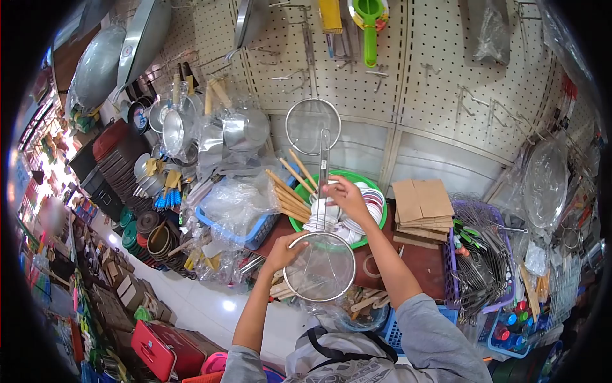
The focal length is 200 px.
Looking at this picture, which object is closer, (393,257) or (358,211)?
(393,257)

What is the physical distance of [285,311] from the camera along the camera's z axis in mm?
1226

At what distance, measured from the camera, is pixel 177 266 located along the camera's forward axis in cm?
112.2

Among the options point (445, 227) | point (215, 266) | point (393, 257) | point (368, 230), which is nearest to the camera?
point (393, 257)

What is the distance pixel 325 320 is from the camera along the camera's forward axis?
118.9cm

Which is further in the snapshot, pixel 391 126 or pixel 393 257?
pixel 391 126

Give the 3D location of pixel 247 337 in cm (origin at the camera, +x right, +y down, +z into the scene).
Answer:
(-14.7, 32.0, 32.9)

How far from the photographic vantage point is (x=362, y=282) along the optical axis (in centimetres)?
64.6

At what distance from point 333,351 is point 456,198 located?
0.68 meters

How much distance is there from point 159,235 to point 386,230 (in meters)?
1.38

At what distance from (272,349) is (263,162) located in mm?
1572

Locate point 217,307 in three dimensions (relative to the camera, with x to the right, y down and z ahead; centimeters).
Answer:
(-82.7, 98.0, 132.7)

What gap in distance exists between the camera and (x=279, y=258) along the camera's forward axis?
0.46m

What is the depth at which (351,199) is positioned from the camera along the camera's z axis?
44.4 cm

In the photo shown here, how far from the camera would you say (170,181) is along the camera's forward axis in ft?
2.92

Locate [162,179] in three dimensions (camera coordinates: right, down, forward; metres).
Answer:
(-0.861, -0.076, 0.873)

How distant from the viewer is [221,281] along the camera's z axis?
102.2 cm

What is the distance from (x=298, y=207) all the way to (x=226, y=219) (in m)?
0.26

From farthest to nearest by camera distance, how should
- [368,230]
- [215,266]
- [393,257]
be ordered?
[215,266] → [368,230] → [393,257]

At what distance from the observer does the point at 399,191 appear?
63.8cm

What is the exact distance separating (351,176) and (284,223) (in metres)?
0.33

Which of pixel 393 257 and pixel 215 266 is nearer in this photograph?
pixel 393 257

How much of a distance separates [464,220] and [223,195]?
0.93 m
